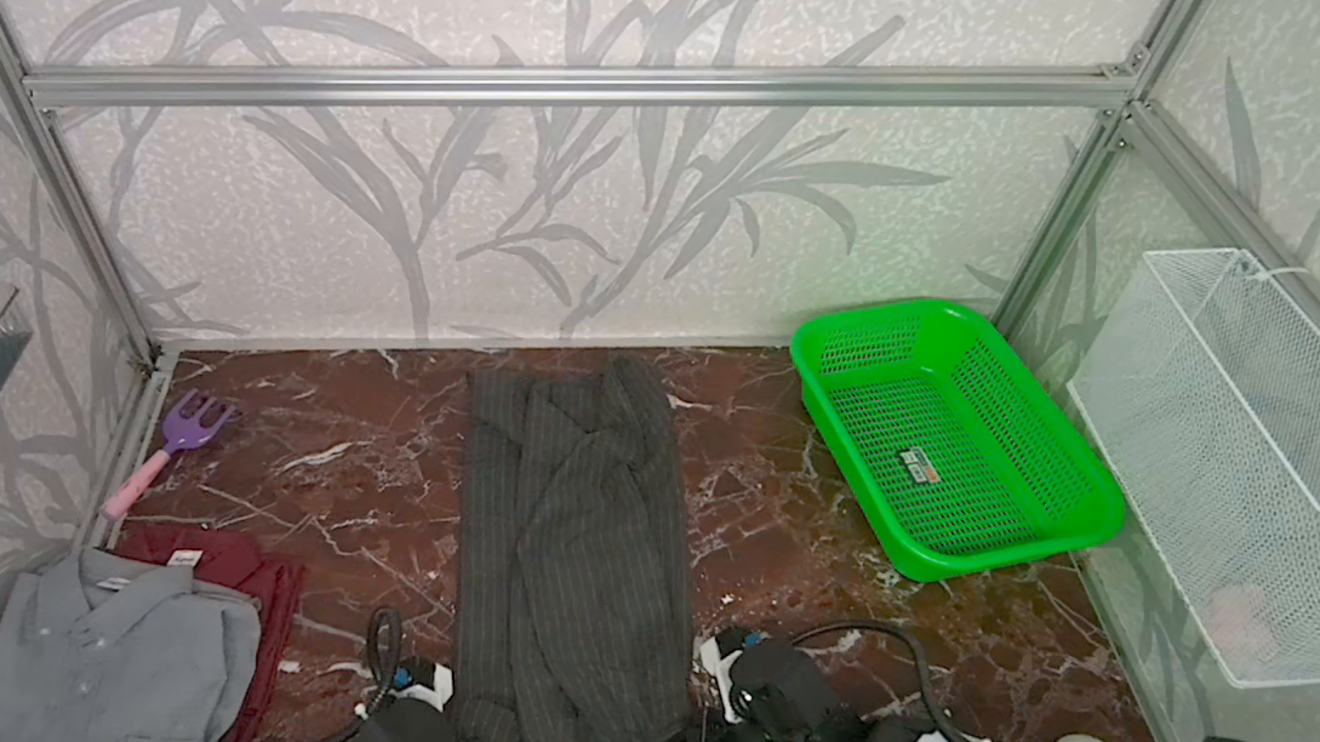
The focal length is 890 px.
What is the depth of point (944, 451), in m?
1.130
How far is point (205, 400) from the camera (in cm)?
117.8
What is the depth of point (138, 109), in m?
1.014
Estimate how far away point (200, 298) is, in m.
1.229
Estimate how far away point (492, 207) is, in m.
1.126
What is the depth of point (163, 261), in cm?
117.3
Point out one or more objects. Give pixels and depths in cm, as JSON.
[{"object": "maroon folded shirt", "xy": [143, 541], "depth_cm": 102.5}, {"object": "purple pink toy rake", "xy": [193, 428], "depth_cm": 114.2}]
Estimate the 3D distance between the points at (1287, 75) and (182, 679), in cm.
118.5
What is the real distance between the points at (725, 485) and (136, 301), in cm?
82.3
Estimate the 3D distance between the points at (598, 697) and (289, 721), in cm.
31.6
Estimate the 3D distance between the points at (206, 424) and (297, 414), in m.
0.114
